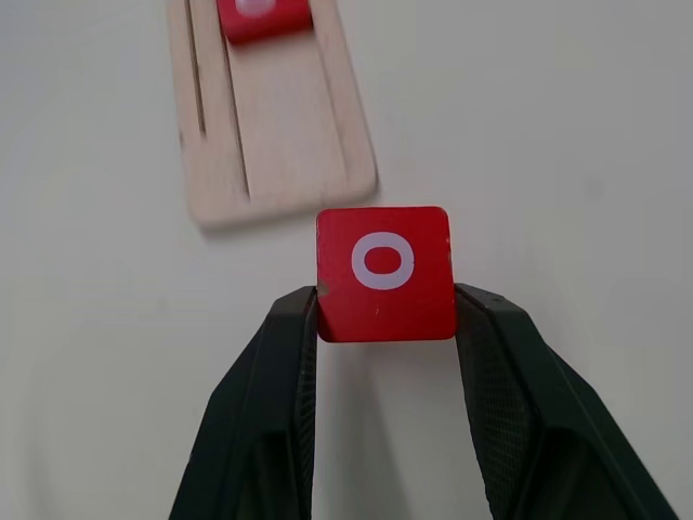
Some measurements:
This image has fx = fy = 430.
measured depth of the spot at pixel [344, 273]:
94 millimeters
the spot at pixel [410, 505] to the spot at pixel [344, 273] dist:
76 millimeters
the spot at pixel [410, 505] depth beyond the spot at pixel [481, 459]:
41 millimeters
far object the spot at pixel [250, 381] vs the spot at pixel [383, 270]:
the spot at pixel [383, 270]
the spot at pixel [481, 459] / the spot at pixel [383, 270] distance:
42 millimeters
